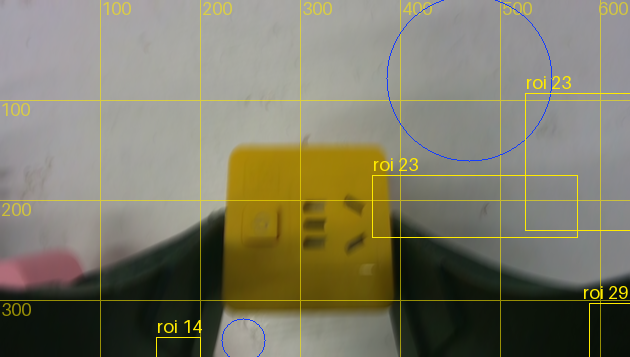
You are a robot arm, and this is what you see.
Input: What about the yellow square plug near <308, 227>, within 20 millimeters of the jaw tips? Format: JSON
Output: {"estimate": false}
